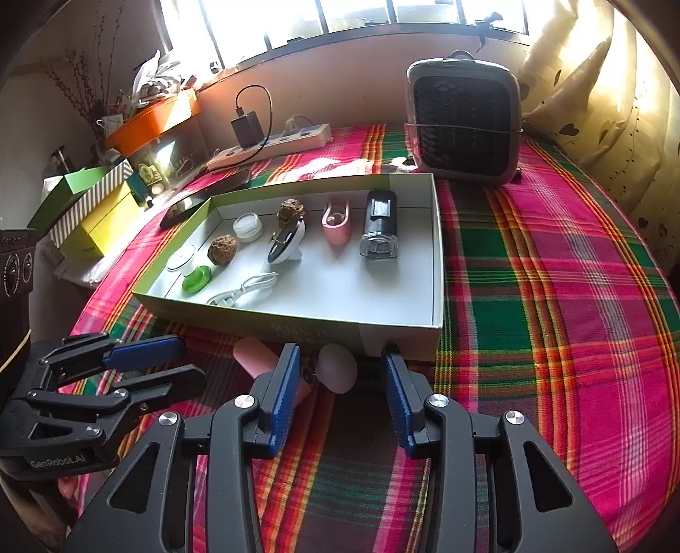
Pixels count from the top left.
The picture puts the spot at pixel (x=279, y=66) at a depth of 41.7 cm.
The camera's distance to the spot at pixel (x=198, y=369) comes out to 11.7 cm.
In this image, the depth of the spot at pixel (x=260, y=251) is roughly 22.9 cm.
